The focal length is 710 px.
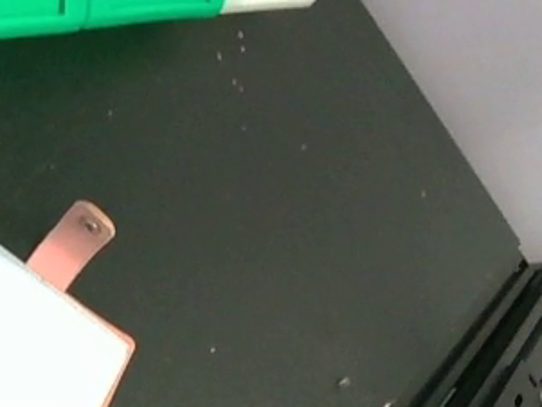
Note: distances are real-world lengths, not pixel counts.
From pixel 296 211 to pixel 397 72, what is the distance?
0.867ft

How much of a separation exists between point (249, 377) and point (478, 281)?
0.289 m

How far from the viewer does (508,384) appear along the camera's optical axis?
20.47 inches

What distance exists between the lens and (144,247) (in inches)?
14.20

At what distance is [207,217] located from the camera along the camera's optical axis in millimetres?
406

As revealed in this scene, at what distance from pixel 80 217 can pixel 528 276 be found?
50.6 cm

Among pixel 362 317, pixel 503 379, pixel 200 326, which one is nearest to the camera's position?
pixel 200 326

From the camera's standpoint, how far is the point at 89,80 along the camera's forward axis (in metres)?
0.392

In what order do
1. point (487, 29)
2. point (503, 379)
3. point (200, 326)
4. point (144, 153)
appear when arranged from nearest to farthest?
point (200, 326) < point (144, 153) < point (503, 379) < point (487, 29)

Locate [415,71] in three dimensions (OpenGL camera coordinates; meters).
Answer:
(0.147, 0.136, -0.755)

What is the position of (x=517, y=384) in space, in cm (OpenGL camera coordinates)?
(18.2, -13.5, -53.2)

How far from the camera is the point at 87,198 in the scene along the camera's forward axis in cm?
35.1

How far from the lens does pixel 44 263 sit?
312mm

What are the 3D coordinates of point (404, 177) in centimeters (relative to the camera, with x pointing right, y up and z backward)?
(10.7, 2.0, -58.9)

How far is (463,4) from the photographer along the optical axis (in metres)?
0.715

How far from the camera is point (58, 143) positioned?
1.163ft

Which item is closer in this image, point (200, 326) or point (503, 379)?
point (200, 326)

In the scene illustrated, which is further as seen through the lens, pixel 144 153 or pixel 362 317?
pixel 362 317

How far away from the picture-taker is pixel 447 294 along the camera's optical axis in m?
0.549

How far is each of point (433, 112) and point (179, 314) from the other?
41.2 cm

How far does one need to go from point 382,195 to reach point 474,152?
23.6 centimetres

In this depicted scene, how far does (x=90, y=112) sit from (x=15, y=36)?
0.055 m

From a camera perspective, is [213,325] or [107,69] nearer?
[213,325]
